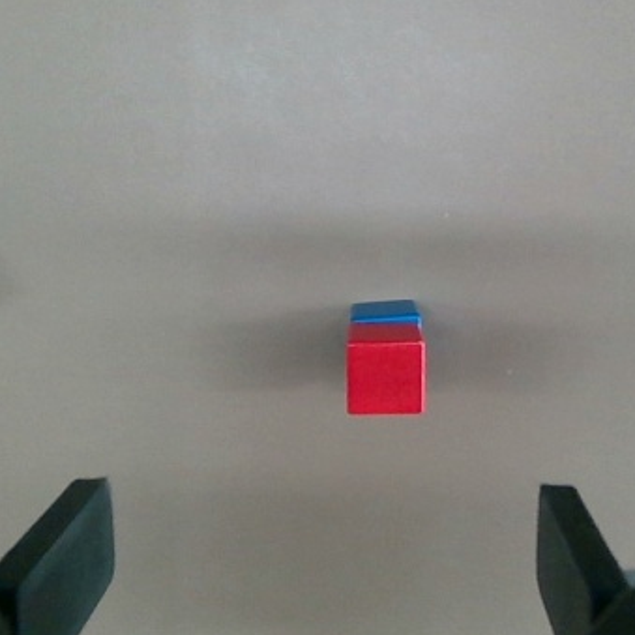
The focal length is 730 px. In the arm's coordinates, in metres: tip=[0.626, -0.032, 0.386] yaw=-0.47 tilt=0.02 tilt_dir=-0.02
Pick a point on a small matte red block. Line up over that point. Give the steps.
Small matte red block: pixel (384, 353)
Where the gripper would land: (349, 260)
Error right in the picture ≈ 0.023 m
Error up in the picture ≈ -0.047 m
Picture right, in the arm's axes = (cos(yaw), sin(yaw)) = (cos(-0.47), sin(-0.47)) = (0.892, -0.453)
Picture up, in the arm's axes = (-sin(yaw), cos(yaw)) = (0.453, 0.892)
Move = error right · picture right + error up · picture up = 0.023 · (0.892, -0.453) + (-0.047) · (0.453, 0.892) = (-0.001, -0.052) m
Target = tip + move = (0.626, -0.032) + (-0.001, -0.052) = (0.625, -0.084) m
Distance to move = √((-0.001)² + (-0.052)²) = 0.052 m
Lined up already (within 0.02 m)? 0.052 ≥ 0.02, so no
